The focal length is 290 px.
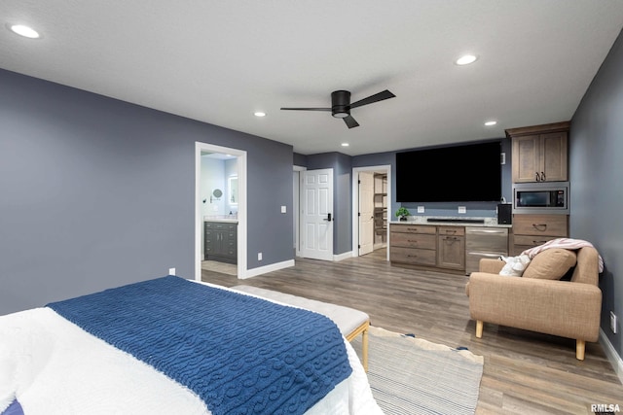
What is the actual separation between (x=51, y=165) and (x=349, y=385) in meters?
3.30

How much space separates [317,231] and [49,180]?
477 centimetres

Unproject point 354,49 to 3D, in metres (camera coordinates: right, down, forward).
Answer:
(0.33, -1.22, 2.21)

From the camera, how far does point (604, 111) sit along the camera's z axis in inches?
96.7

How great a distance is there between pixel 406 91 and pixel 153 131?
3028mm

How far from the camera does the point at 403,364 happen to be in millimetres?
2205

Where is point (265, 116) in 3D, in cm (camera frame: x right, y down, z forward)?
(-62, -122, 384)

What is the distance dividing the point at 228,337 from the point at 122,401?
0.41 meters

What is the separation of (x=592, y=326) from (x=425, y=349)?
1.23 metres

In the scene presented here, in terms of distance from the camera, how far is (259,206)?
5066mm

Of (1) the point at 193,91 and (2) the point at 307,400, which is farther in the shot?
(1) the point at 193,91

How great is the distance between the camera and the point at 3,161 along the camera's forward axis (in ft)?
8.30

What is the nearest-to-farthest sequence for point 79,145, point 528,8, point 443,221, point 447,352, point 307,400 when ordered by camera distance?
point 307,400
point 528,8
point 447,352
point 79,145
point 443,221

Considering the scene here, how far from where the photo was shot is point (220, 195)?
23.8 feet

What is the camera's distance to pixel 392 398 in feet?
6.01

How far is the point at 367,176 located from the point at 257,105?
14.8 ft

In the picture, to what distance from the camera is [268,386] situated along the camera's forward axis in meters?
1.01

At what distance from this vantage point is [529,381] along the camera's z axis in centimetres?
201

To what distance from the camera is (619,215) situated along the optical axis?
6.88ft

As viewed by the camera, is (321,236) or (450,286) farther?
(321,236)

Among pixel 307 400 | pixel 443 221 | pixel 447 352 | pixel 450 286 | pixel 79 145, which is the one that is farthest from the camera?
pixel 443 221

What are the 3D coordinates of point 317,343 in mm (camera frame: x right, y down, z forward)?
(28, 612, 1292)

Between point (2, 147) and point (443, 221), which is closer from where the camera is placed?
point (2, 147)
